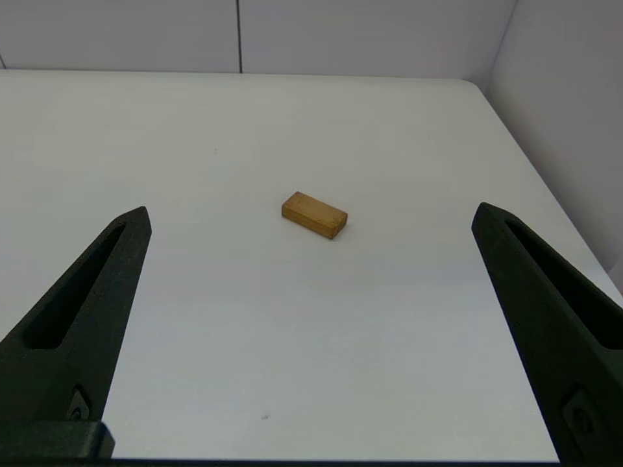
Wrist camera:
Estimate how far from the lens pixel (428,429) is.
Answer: 279 mm.
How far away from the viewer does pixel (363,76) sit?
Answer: 679 mm.
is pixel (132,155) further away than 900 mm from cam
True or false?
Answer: False.
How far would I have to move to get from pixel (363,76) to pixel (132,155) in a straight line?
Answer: 388 mm.
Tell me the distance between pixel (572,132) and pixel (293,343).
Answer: 401 mm.
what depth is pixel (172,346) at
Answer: 305 mm.
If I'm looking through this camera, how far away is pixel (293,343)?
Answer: 316 mm.
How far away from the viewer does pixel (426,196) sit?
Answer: 461 mm.
